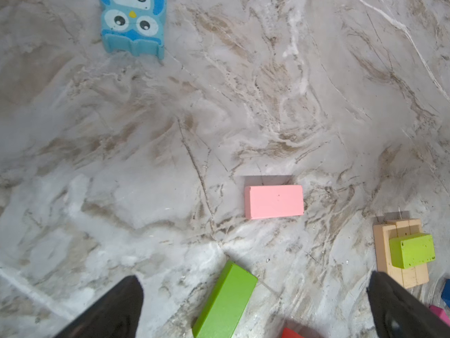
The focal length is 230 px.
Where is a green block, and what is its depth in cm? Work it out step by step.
Pixel: (216, 324)
Edges: (208, 298), (241, 315)
Apparent size = √((241 − 208)² + (315 − 298)²) = 37 px
True size ≈ 3.1 cm
Depth = focal length × true size ÷ apparent size = 230 × 3.1 ÷ 37 = 19.3 cm
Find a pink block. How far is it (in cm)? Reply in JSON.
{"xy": [270, 202], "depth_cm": 22.8}
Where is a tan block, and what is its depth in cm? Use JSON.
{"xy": [384, 230], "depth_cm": 28.4}
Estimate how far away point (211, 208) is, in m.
0.219
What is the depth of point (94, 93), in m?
0.195
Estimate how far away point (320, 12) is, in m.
0.318
